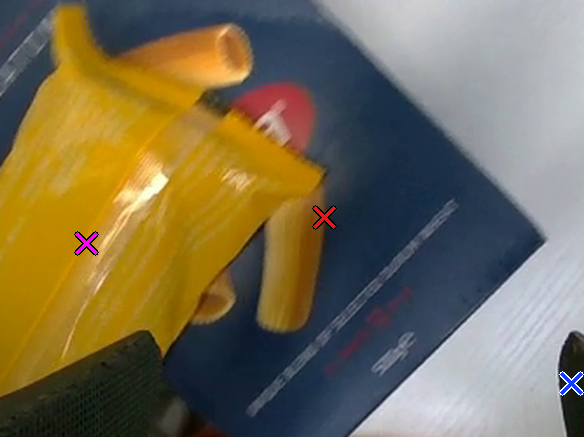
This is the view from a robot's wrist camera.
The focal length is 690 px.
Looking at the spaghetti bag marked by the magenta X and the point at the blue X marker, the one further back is the spaghetti bag marked by the magenta X.
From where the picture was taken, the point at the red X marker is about 24 centimeters away.
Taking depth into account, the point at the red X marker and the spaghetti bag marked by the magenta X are 8 centimeters apart.
